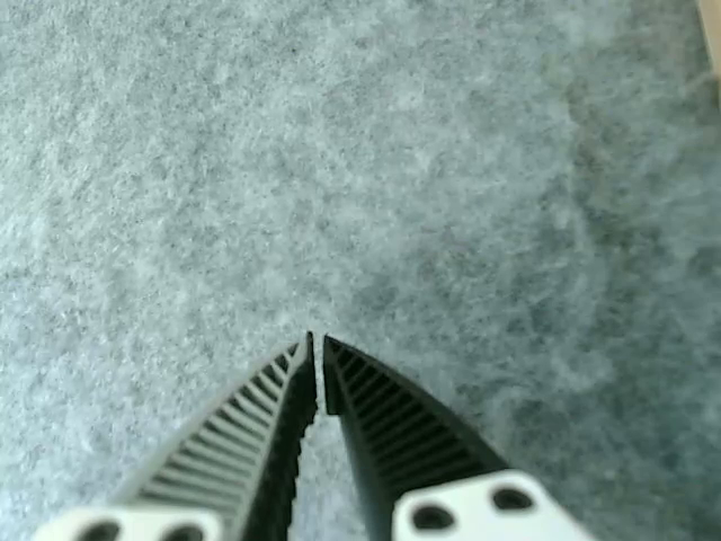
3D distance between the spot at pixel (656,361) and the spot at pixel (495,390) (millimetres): 38
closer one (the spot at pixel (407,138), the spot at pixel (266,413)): spot at pixel (266,413)
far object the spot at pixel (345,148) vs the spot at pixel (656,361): spot at pixel (345,148)
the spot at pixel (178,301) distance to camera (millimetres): 160
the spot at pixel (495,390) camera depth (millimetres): 131
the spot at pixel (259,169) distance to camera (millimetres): 154
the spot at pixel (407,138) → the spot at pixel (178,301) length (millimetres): 86
